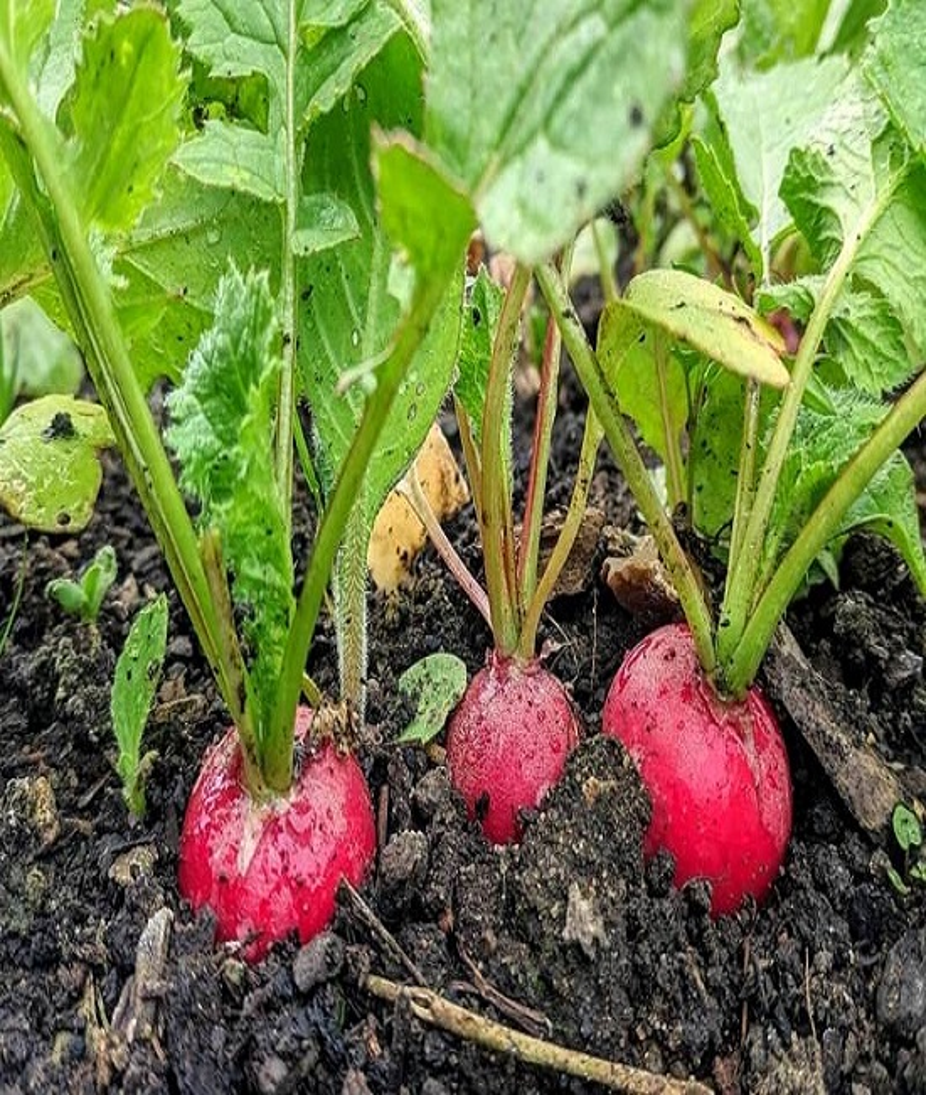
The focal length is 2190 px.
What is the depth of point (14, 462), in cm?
42.5
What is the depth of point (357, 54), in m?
0.38
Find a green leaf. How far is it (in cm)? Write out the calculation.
Pixel: (372, 283)
Opposite edges: (366, 519), (399, 37)
Span in pixels = √((399 - 366)² + (519 - 37)²) = 483 px
Actual span ≈ 8.7 cm
Distance from the camera = focal length · actual span / span in pixels = 2190 · 8.7 / 483 = 39.4 cm
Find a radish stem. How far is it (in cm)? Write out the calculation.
Pixel: (632, 465)
Opposite edges: (544, 267), (713, 671)
Span in pixels = √((713 - 544)² + (671 - 267)²) = 438 px
Actual span ≈ 7.3 cm
Distance from the camera = focal length · actual span / span in pixels = 2190 · 7.3 / 438 = 36.5 cm
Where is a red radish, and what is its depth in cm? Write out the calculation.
Pixel: (704, 769)
Opposite edges: (647, 637), (758, 900)
Span in pixels = √((758 - 647)² + (900 - 637)²) = 285 px
Actual span ≈ 4.9 cm
Distance from the camera = focal length · actual span / span in pixels = 2190 · 4.9 / 285 = 37.7 cm
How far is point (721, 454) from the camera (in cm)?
43.1
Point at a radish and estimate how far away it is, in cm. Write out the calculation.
Pixel: (516, 595)
Opposite edges: (510, 838), (516, 272)
Span in pixels = √((516 - 510)² + (838 - 272)²) = 566 px
Actual span ≈ 9.9 cm
Distance from the camera = focal length · actual span / span in pixels = 2190 · 9.9 / 566 = 38.3 cm
